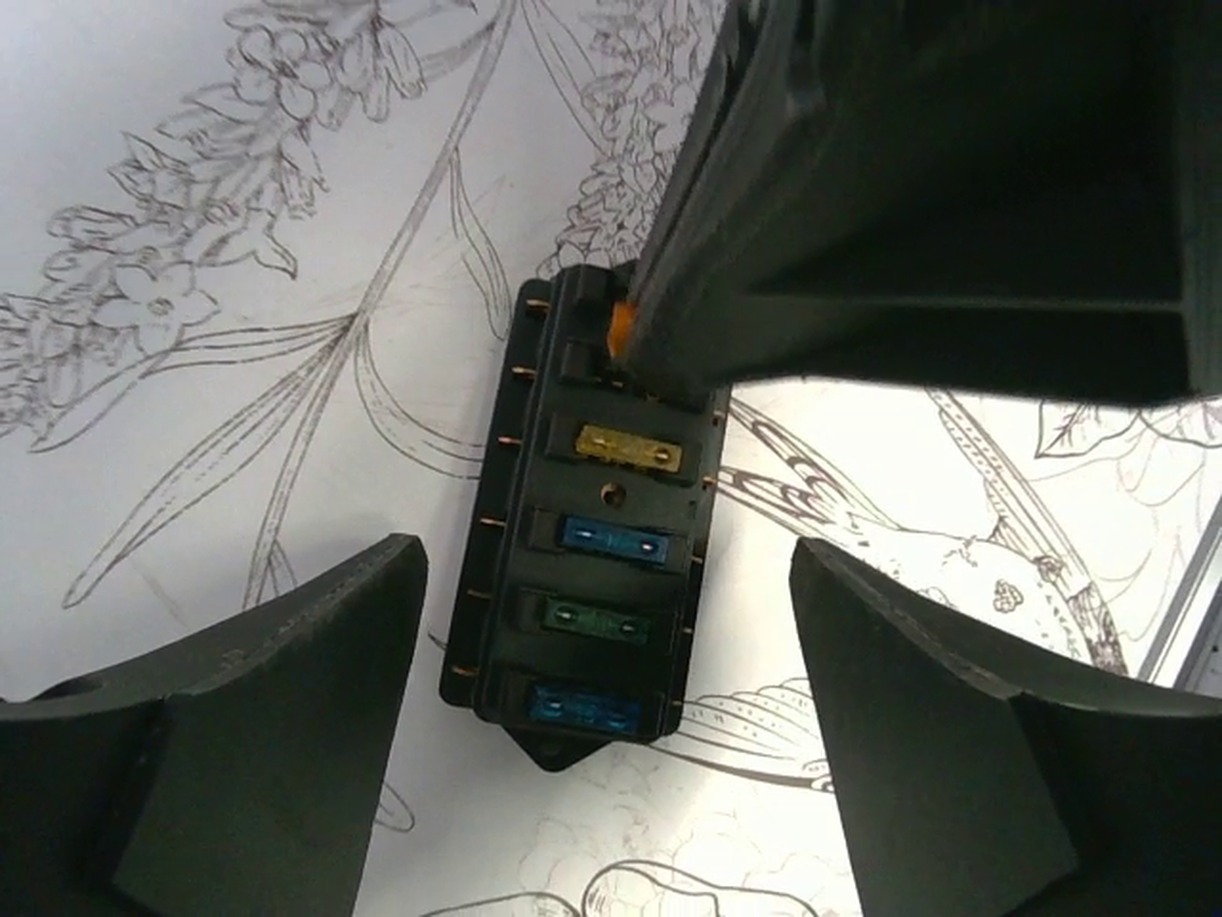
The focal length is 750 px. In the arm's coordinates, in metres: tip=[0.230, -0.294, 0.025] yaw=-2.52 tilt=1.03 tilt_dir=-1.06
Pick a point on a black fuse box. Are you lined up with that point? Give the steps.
Black fuse box: pixel (587, 543)
Spot straight below the gripper: (580, 551)
Gap right in the image ≈ -0.001 m
Gap up in the image ≈ 0.001 m
Image right, in the arm's axes = (cos(yaw), sin(yaw)) = (cos(-2.52), sin(-2.52)) = (-0.813, -0.582)
Image up, in the arm's axes = (-sin(yaw), cos(yaw)) = (0.582, -0.813)
Move = gap right × image right + gap up × image up = -0.001 × (-0.813, -0.582) + 0.001 × (0.582, -0.813) = (0.001, 0.000) m
Goal = tip + move = (0.230, -0.294) + (0.001, 0.000) = (0.231, -0.294) m
Distance to move = √(0.001² + 0.000²) = 0.001 m
Lined up (within 0.02 m)? 0.001 < 0.02, so yes
